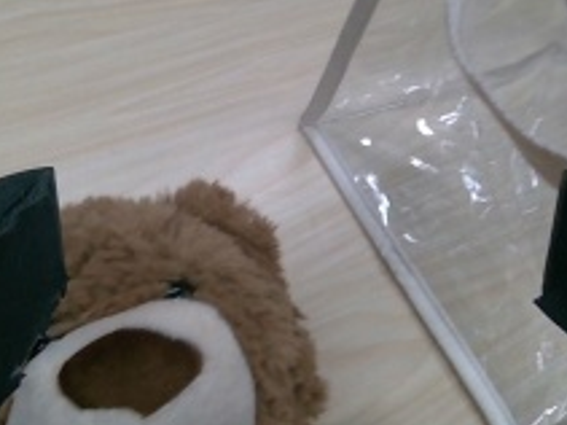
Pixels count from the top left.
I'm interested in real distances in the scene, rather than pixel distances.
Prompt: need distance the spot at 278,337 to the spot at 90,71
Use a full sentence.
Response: distance from the spot at 278,337 to the spot at 90,71 is roughly 22.9 centimetres

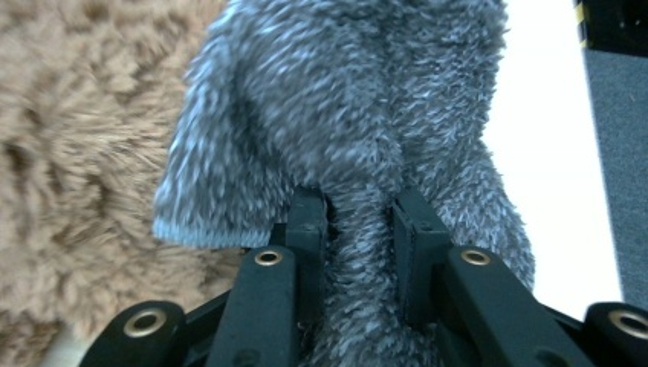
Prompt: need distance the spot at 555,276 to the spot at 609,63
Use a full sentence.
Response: distance from the spot at 555,276 to the spot at 609,63 is roughly 124.2 centimetres

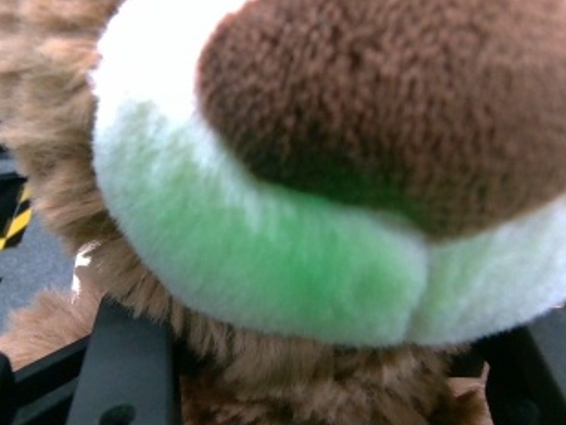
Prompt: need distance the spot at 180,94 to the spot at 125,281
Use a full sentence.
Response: distance from the spot at 180,94 to the spot at 125,281 is roughly 3.7 centimetres

